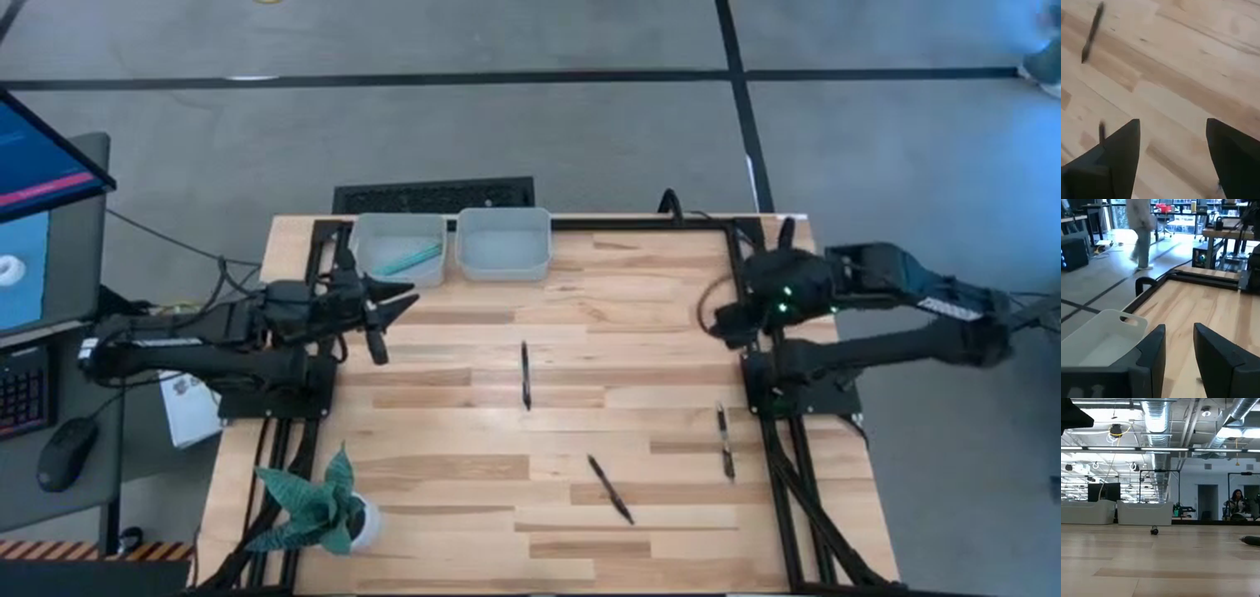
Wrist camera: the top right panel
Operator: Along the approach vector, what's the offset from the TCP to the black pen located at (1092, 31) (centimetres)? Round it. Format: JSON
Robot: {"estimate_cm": 37}
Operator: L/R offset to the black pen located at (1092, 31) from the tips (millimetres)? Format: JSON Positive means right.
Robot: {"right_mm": -154}
